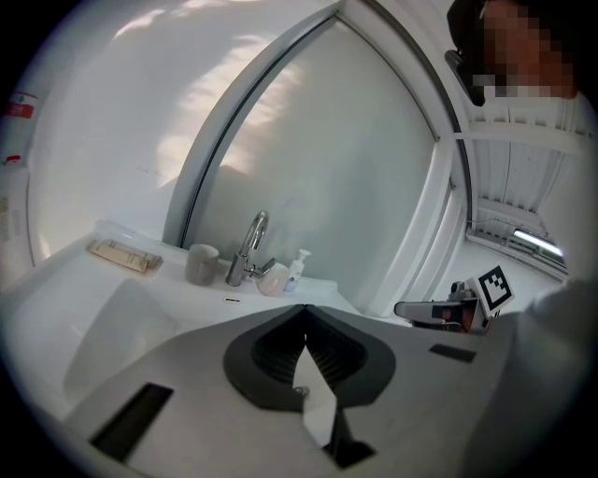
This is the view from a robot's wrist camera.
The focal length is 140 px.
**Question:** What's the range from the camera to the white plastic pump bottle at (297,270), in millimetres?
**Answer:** About 500 mm from the camera.

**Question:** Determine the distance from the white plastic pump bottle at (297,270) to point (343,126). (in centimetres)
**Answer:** It's about 74.6 cm.

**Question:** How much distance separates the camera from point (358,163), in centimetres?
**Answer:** I'd say 70.9 cm.

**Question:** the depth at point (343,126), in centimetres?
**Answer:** Around 60.8 cm.

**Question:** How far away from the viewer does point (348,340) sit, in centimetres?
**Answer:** 6.3 cm from the camera.

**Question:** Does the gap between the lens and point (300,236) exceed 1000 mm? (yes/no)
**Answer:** no

